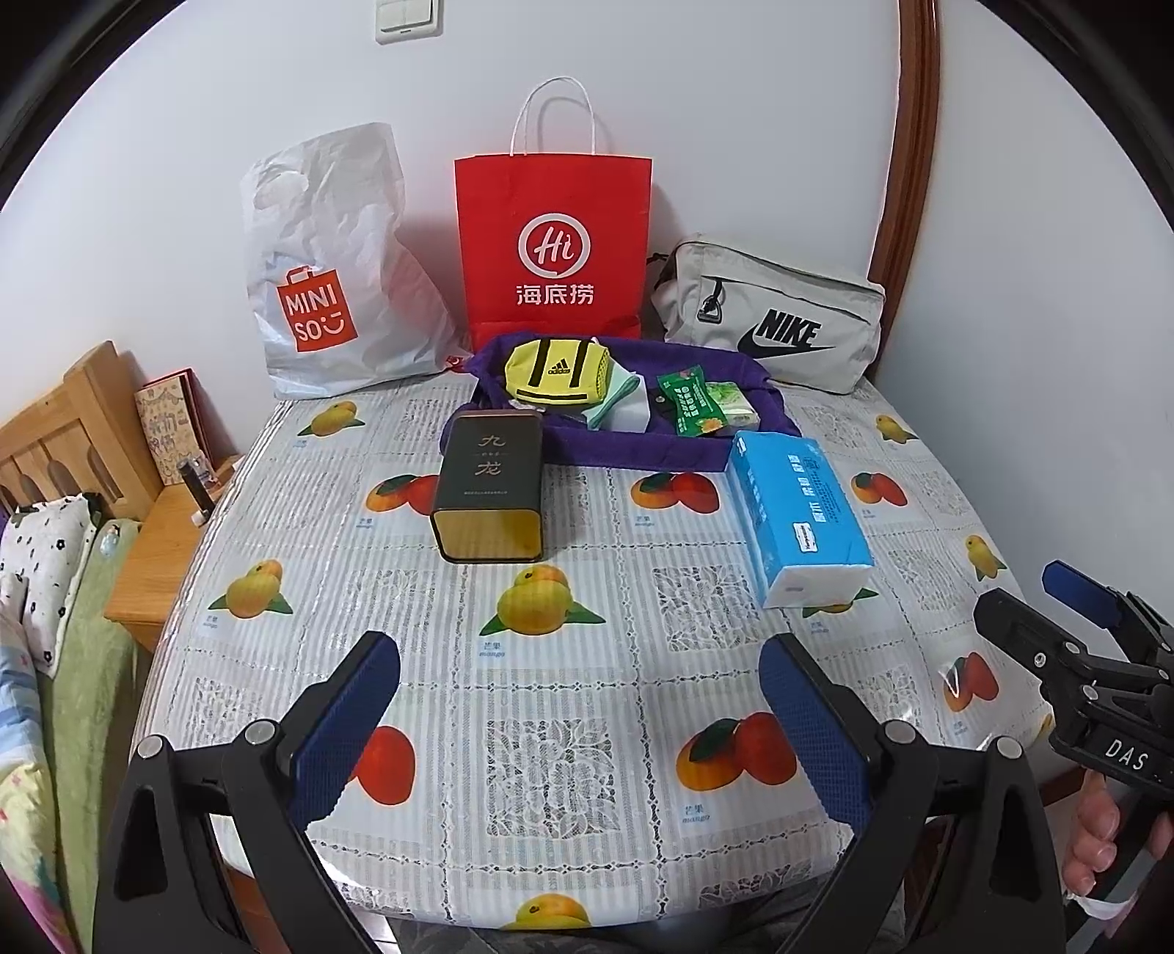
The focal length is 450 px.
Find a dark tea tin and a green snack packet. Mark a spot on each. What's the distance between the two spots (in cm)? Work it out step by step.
Dark tea tin: pixel (490, 496), depth ~ 31.2 cm
Green snack packet: pixel (690, 403), depth ~ 48.5 cm
Gap across the image ~ 21.7 cm
Depth gap = 48.5 - 31.2 = 17.3 cm
Straight-line distance = sqrt(gap across the image**2 + depth gap**2) = sqrt(21.7**2 + 17.3**2) = 27.8 cm
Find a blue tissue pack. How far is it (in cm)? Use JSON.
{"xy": [797, 514], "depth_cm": 31.8}
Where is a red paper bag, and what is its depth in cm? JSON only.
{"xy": [555, 243], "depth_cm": 46.6}
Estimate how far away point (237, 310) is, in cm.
52.9
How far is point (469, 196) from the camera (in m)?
0.42
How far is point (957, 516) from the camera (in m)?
0.41
